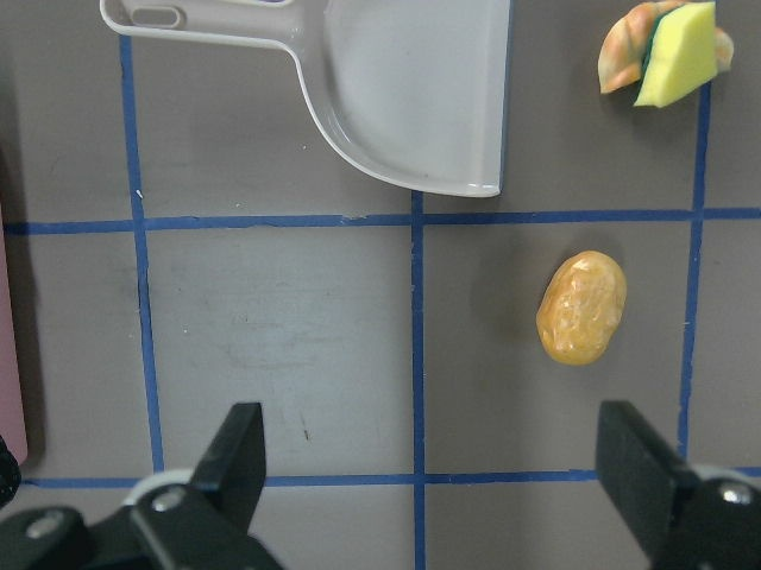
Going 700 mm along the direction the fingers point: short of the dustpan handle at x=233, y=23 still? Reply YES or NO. NO.
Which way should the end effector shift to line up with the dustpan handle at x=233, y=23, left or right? Left.
